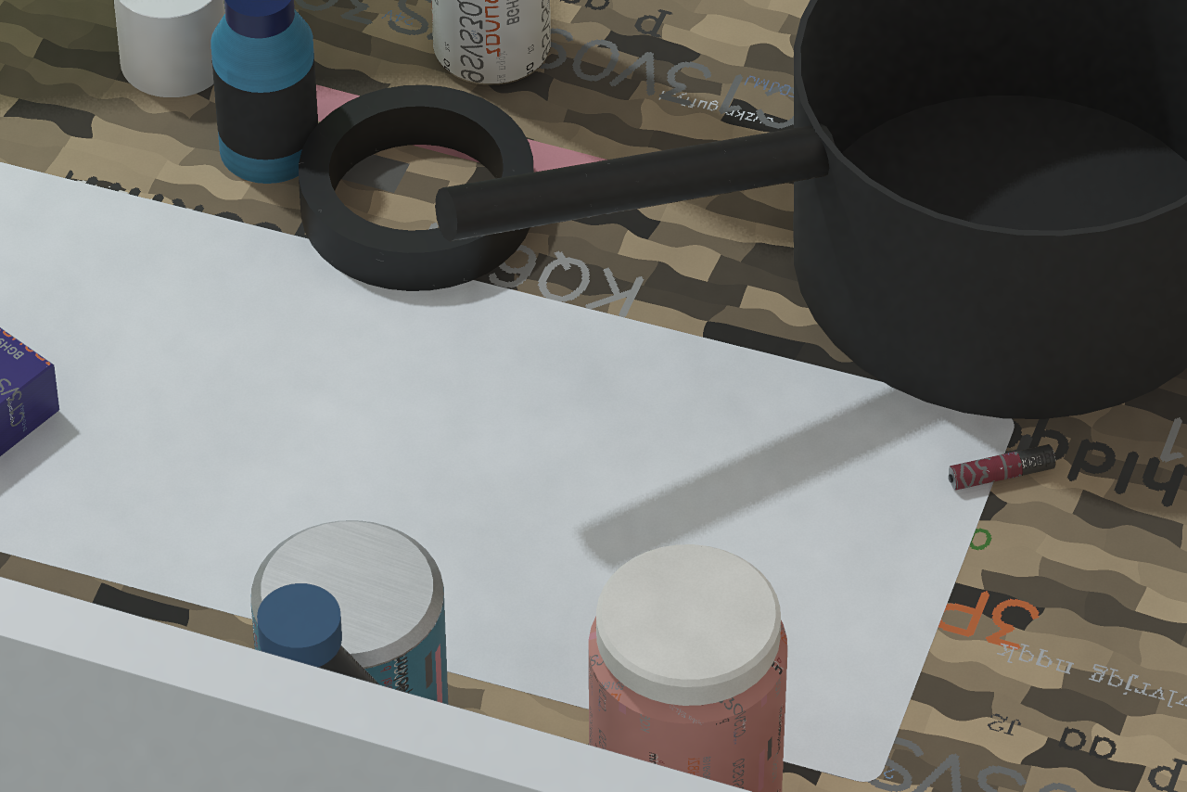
From this vantage point, how far off is the bottle near (263, 88)?
2.18 meters.
Tell me the distance from the camera to the battery near (1001, 466).
2.10 meters.
What depth does the camera see pixel (425, 573) at?
1.93 meters.
